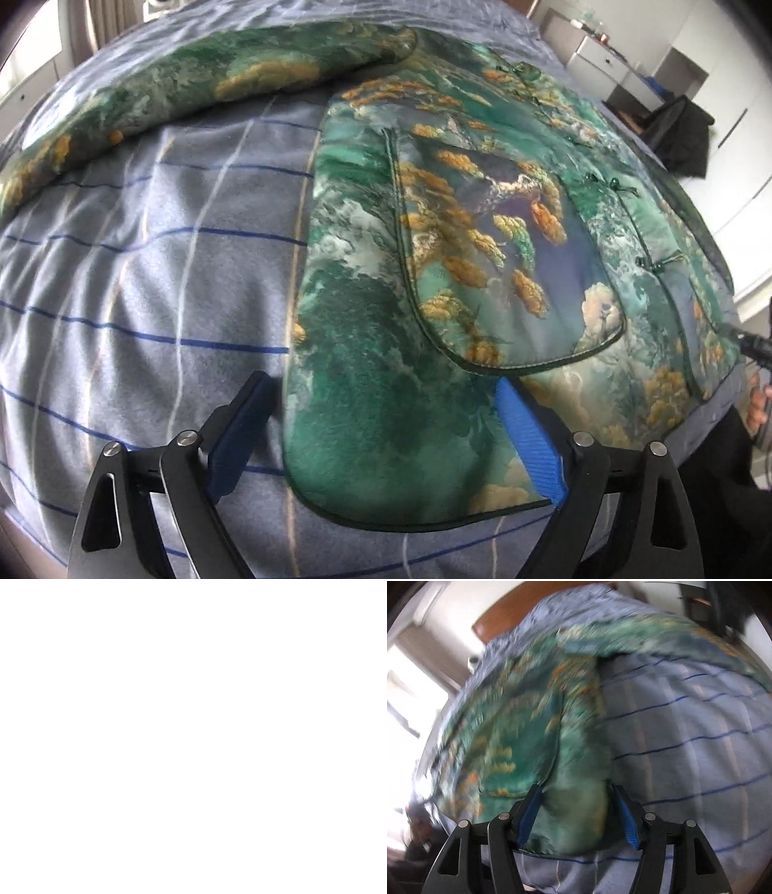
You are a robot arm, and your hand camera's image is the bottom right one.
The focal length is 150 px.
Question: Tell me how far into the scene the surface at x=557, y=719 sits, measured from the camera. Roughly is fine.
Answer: Approximately 16 centimeters.

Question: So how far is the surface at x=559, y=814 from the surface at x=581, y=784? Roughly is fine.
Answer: roughly 3 centimeters

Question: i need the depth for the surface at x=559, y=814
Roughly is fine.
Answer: 10 centimeters from the camera.

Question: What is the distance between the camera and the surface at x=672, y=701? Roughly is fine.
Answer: Around 15 centimeters.

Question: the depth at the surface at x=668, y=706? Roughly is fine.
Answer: It's 15 centimeters away.

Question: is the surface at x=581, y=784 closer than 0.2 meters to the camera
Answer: Yes

